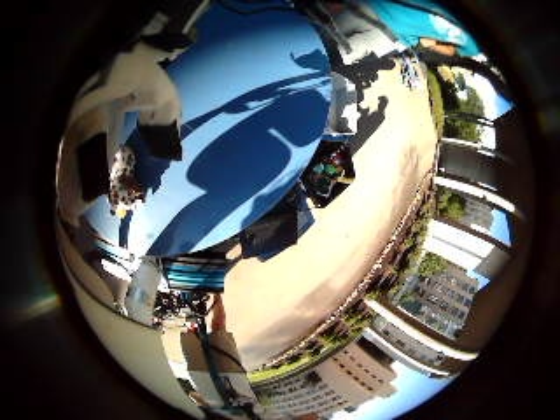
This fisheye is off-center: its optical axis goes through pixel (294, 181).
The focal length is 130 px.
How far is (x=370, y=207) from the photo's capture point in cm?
214.1

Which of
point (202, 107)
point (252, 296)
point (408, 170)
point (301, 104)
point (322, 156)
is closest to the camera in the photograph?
point (202, 107)

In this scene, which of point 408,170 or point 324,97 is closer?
point 324,97

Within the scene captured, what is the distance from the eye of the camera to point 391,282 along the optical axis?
10.978 ft

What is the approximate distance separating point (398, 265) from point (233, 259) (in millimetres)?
5197

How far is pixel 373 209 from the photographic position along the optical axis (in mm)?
2228

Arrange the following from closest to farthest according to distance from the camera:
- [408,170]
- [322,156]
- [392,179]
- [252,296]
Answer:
[322,156] → [252,296] → [392,179] → [408,170]

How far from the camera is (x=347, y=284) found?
2.597m

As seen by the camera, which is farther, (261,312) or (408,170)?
(408,170)

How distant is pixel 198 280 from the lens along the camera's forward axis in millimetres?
346

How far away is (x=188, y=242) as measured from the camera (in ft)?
0.925

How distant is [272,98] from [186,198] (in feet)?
1.091

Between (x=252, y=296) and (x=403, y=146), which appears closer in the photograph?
(x=252, y=296)

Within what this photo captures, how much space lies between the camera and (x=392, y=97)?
6.160 ft

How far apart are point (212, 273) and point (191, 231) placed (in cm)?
20.2

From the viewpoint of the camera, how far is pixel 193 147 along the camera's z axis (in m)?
0.243

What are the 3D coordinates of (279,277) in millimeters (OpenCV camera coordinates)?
(-175, 1052, 1490)

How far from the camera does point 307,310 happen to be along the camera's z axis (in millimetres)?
2114

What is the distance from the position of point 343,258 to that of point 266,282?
55.72 inches

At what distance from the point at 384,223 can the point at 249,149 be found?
3.374 m

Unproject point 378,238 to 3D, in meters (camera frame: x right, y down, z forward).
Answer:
(2.099, 1.098, 2.770)

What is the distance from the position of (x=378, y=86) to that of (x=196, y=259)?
3.029 metres

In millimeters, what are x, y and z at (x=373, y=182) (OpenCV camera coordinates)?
(1370, -187, 2019)
